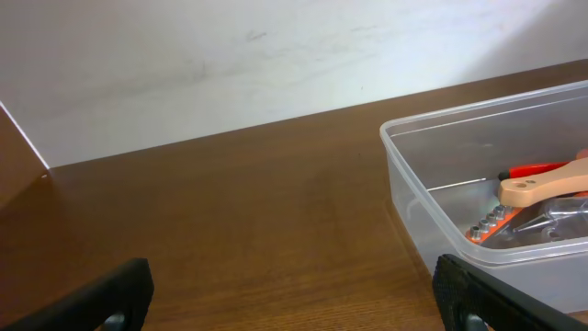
(1) lateral offset of the container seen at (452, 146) from the gripper fingers? Use a full sentence.
Solution: The arm's lateral step to align the jaws with the container is 17.7cm right.
(2) What's the depth of the container in this frame? Tell me briefly.
Solution: Along the camera's viewing axis, the container is 33.2cm out.
